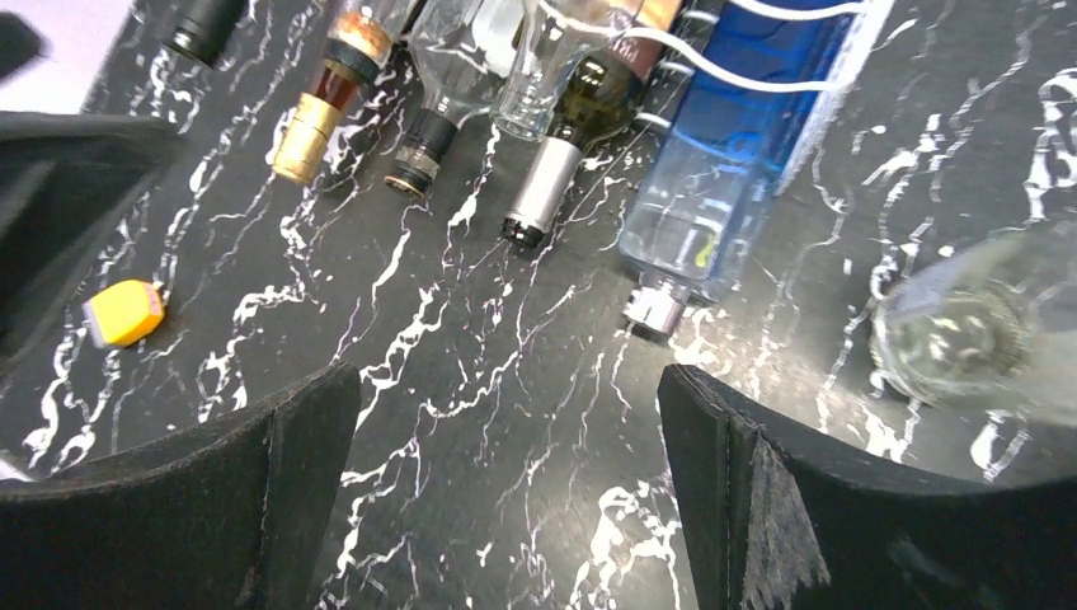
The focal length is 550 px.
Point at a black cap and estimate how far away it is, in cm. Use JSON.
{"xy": [525, 235], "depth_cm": 34.8}
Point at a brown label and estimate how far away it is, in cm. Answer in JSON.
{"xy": [638, 51], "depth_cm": 33.0}
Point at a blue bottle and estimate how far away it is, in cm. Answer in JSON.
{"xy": [697, 212], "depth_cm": 31.8}
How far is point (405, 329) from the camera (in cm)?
41.1
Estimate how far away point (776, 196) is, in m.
0.36
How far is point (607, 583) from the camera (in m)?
0.36
